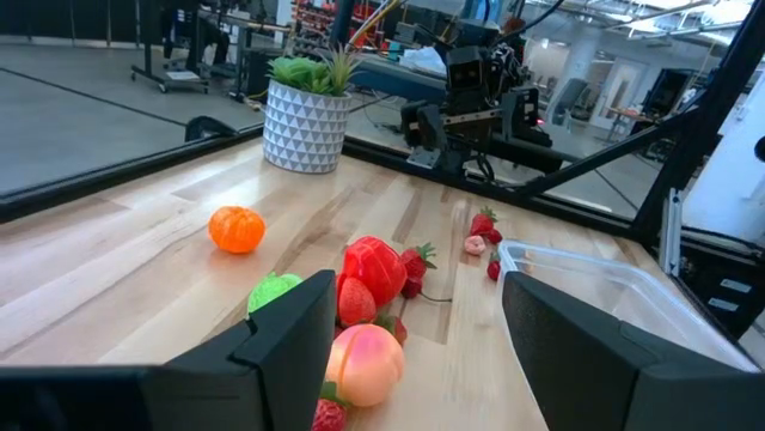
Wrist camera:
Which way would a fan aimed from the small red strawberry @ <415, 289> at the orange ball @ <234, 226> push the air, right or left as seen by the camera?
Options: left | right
left
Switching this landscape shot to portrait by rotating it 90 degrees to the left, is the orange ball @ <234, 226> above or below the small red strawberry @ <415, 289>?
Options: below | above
below
